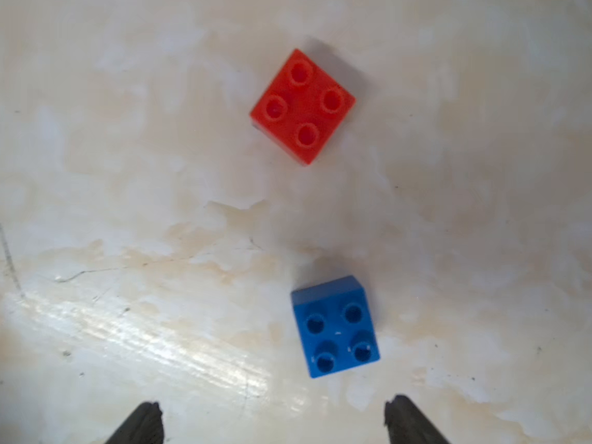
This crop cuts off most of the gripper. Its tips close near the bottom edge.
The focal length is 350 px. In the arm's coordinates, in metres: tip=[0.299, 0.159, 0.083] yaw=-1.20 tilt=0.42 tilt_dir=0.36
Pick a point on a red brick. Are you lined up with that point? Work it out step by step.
Red brick: pixel (304, 105)
Spot straight below the gripper: (277, 329)
Offset right in the picture ≈ 0.010 m
Offset up in the picture ≈ 0.095 m
Picture right, in the arm's axes = (cos(yaw), sin(yaw)) = (cos(-1.20), sin(-1.20)) = (0.362, -0.932)
Picture up, in the arm's axes = (-sin(yaw), cos(yaw)) = (0.932, 0.362)
Move = offset right × picture right + offset up × picture up = 0.010 × (0.362, -0.932) + 0.095 × (0.932, 0.362) = (0.092, 0.025) m
New position = tip + move = (0.299, 0.159) + (0.092, 0.025) = (0.391, 0.184) m
Length of the move = √(0.092² + 0.025²) = 0.095 m
Lined up (within 0.02 m)? 0.095 ≥ 0.02, so no
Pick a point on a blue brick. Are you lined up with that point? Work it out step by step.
Blue brick: pixel (335, 326)
Spot straight below the gripper: (277, 329)
Offset right in the picture ≈ 0.024 m
Offset up in the picture ≈ 0.008 m
Picture right, in the arm's axes = (cos(yaw), sin(yaw)) = (cos(-1.20), sin(-1.20)) = (0.362, -0.932)
Picture up, in the arm's axes = (-sin(yaw), cos(yaw)) = (0.932, 0.362)
Move = offset right × picture right + offset up × picture up = 0.024 × (0.362, -0.932) + 0.008 × (0.932, 0.362) = (0.016, -0.019) m
New position = tip + move = (0.299, 0.159) + (0.016, -0.019) = (0.315, 0.140) m
Length of the move = √(0.016² + (-0.019)²) = 0.025 m
Lined up (within 0.02 m)? 0.025 ≥ 0.02, so no
